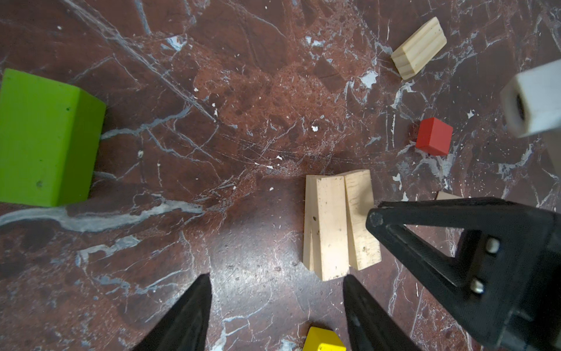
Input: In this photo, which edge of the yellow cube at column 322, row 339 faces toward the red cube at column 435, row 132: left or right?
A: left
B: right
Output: B: right
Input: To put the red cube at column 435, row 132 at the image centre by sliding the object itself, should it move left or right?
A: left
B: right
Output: A: left
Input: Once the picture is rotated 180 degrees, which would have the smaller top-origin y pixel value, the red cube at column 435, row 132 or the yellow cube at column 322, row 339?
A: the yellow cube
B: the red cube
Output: A: the yellow cube
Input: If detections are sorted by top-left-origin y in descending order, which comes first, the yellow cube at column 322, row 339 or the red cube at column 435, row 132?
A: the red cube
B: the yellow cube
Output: B: the yellow cube
